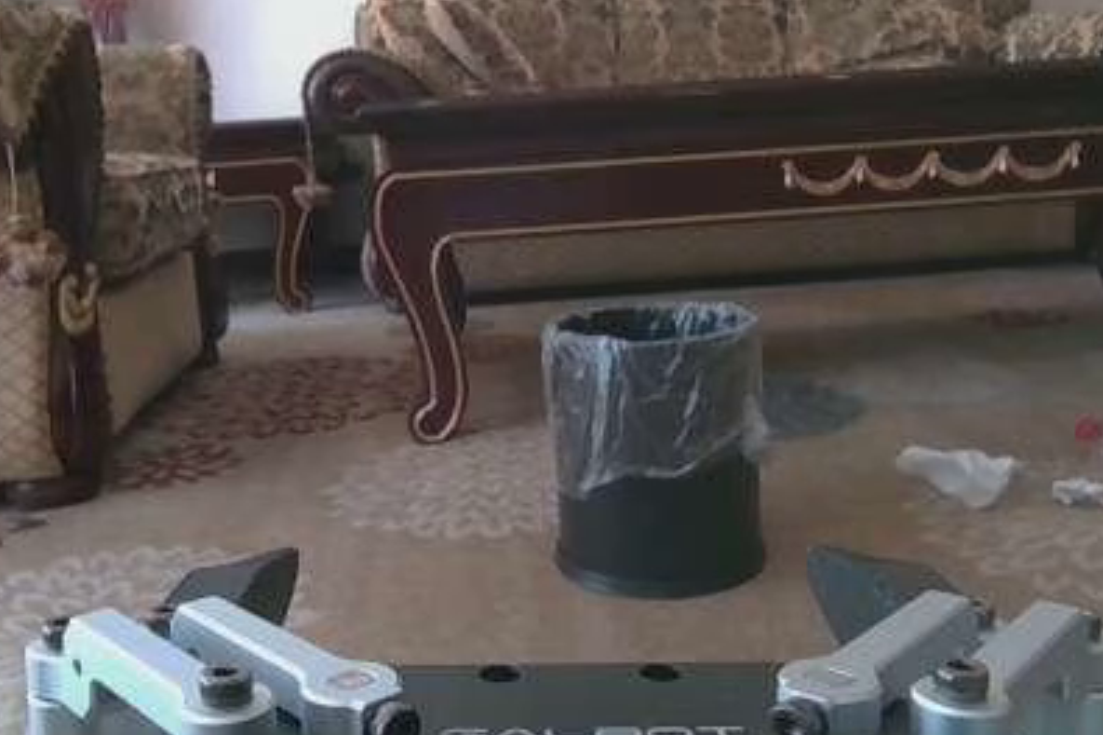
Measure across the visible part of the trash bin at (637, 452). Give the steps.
True size ≈ 20.7 cm
Edges: (556, 458), (765, 445)
Apparent size = √((765 − 556)² + (458 − 445)²) = 209 px
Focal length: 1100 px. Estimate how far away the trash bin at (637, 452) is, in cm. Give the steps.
Distance from the camera = focal length × true size / apparent size = 1100 × 20.7 / 209 = 108.9 cm
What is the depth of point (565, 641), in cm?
102.0
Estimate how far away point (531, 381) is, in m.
2.027
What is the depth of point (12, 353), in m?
1.410
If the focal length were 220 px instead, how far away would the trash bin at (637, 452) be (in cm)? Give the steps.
Distance from the camera = focal length × true size / apparent size = 220 × 20.7 / 209 = 21.8 cm
